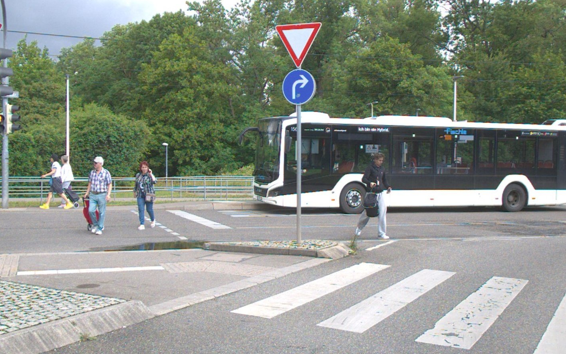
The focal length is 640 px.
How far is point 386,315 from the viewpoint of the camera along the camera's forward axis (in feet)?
22.4

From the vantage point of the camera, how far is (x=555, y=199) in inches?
903

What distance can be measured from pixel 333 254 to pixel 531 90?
49603 millimetres

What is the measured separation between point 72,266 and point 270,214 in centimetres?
1078

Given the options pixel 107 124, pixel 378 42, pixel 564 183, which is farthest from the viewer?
pixel 378 42

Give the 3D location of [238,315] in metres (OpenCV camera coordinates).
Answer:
(-0.46, 1.37, 6.71)

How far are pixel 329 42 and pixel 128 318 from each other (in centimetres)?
6472

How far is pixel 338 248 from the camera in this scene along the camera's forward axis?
1113 centimetres

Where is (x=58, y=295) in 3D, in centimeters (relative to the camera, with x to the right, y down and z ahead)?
(-241, 121, 683)

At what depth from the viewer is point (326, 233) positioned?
14.5 metres

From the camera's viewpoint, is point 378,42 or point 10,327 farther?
point 378,42

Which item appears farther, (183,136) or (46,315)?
(183,136)

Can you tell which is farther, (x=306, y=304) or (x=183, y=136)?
(x=183, y=136)

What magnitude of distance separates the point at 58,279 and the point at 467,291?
5242 millimetres

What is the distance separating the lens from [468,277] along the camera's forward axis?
9.22 metres

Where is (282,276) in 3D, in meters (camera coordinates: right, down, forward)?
(-0.01, 1.31, 8.94)

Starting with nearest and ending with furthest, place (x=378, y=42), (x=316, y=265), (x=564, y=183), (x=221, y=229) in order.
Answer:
(x=316, y=265) → (x=221, y=229) → (x=564, y=183) → (x=378, y=42)

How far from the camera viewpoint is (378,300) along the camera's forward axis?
757 cm

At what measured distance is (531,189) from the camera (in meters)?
22.6

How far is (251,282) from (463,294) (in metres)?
2.66

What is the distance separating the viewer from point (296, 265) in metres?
9.86

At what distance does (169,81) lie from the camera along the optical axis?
6273 centimetres

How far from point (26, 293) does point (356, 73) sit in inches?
1685
